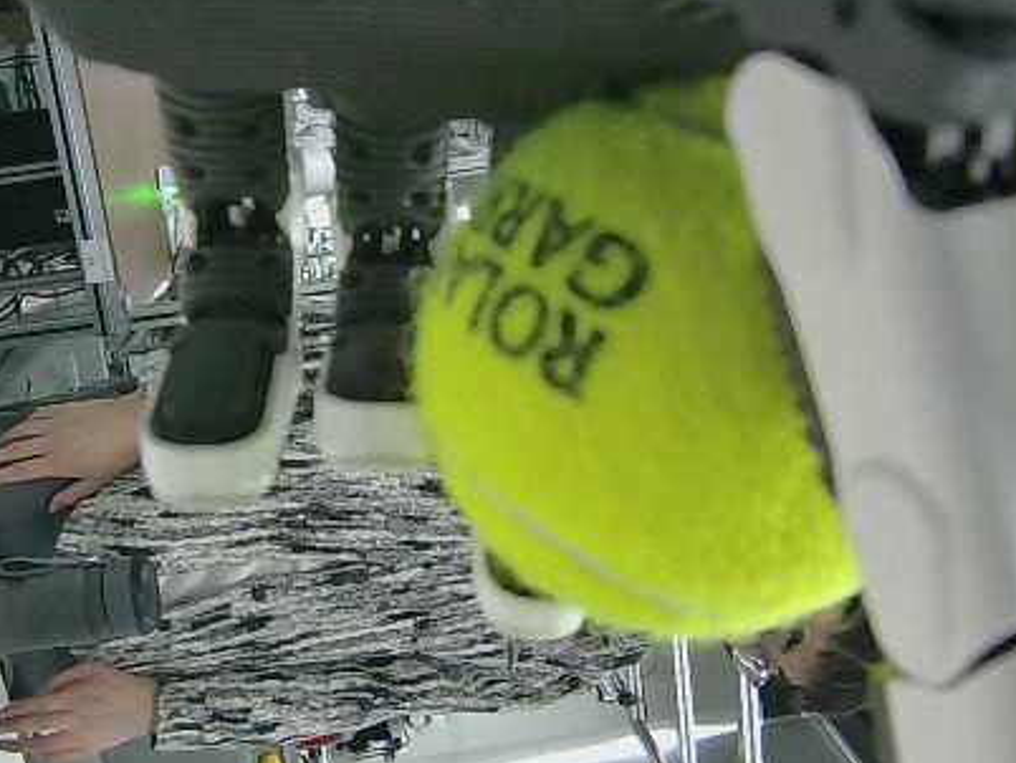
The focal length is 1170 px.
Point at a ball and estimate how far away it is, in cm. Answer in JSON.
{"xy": [607, 392], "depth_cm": 9.8}
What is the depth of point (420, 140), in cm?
17.9
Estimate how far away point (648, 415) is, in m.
0.098
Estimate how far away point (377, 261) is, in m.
0.186
